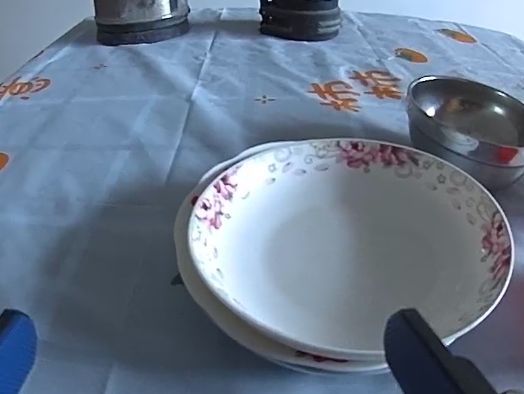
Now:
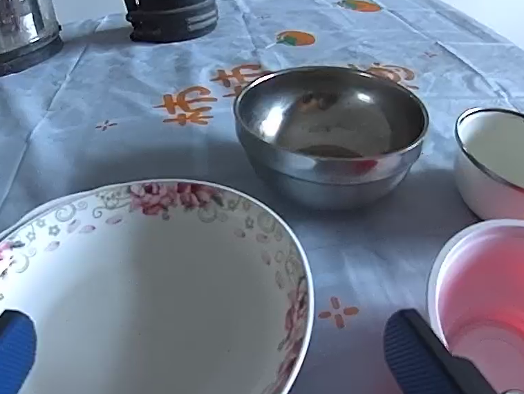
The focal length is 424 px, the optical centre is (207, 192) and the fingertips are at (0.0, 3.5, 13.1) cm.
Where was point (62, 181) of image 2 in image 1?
[238, 139]
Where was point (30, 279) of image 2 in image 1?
[252, 206]
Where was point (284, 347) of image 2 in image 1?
[488, 259]
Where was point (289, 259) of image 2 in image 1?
[480, 203]
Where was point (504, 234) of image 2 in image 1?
out of view
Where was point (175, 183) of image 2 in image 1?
[378, 144]
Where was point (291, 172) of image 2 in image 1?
[458, 150]
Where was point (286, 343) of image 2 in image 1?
[489, 256]
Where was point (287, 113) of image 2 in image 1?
[438, 112]
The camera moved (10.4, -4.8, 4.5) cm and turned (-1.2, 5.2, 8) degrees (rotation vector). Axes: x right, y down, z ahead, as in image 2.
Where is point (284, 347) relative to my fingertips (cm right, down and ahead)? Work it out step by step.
Match in image 1: (488, 259)
Lens distortion: too large to triangulate
Depth ≈ 15.3 cm
Right of the camera ≈ 3.0 cm
Down from the camera ≈ 6.0 cm
From the fingertips = (right, down, depth) − fingertips = (3.0, 6.0, 15.3) − (0.0, 3.5, 13.1) = (3.0, 2.5, 2.2) cm
If I closed now, would that point be between the fingertips? no
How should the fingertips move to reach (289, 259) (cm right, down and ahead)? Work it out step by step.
Match in image 1: (480, 203)
Lens distortion: too large to triangulate
Depth ≈ 17.9 cm
Right of the camera = (x − centre x) × depth ÷ focal length = (289 − 207) × 17.9 ÷ 424 = 3.5 cm
Down from the camera = (y − centre y) × depth ÷ focal length = (259 − 192) × 17.9 ÷ 424 = 2.8 cm
From the fingertips = (right, down, depth) − fingertips = (3.5, 2.8, 17.9) − (0.0, 3.5, 13.1) = (3.5, -0.7, 4.8) cm
If I closed now, would that point be between the fingertips? no
